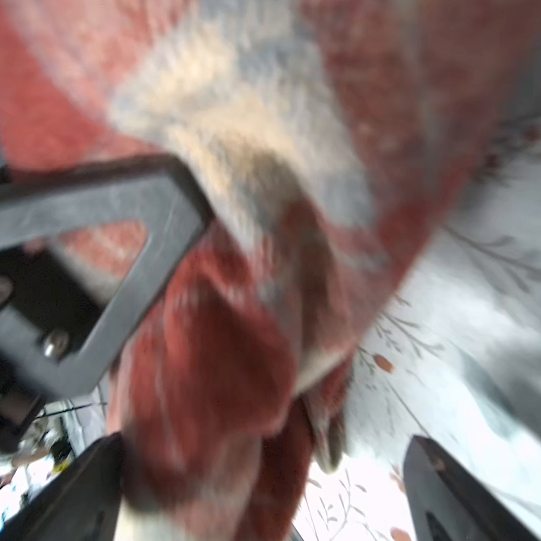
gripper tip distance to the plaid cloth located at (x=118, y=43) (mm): 96
